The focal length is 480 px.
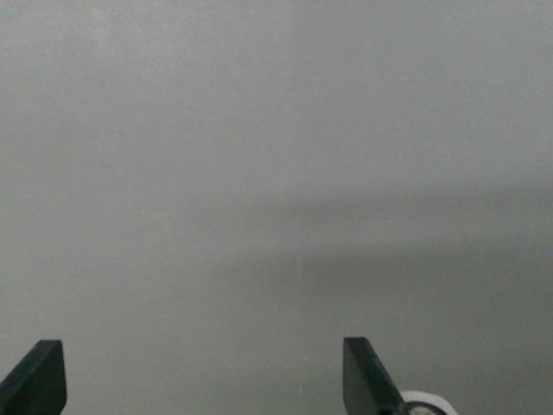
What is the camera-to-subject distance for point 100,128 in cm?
53.3

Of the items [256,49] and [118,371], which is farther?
[118,371]

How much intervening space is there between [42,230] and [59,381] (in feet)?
1.524

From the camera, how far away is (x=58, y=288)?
1.892 feet

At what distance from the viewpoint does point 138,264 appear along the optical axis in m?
0.577

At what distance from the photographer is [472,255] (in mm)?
613

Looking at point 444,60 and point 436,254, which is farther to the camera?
point 436,254

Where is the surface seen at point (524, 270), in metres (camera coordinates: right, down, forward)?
(0.307, 0.078, 0.624)

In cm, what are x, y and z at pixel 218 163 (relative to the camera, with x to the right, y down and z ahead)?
(-6.8, -5.2, 55.5)

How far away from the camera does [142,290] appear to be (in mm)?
586

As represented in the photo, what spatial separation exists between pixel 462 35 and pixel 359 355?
503mm

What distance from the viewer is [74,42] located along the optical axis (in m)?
0.507

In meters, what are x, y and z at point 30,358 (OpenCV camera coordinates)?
(-0.071, 0.044, 0.132)

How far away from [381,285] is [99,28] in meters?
0.452

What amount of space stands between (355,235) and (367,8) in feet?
0.862

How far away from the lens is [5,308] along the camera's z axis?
577 mm

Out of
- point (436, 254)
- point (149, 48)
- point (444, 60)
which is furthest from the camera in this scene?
point (436, 254)

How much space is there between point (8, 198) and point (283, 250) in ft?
1.108

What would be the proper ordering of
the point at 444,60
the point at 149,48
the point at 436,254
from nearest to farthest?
the point at 149,48, the point at 444,60, the point at 436,254

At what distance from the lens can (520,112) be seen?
0.573 metres

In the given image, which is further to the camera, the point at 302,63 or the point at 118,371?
the point at 118,371

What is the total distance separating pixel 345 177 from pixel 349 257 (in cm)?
10.1

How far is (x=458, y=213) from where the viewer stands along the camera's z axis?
59.7 centimetres
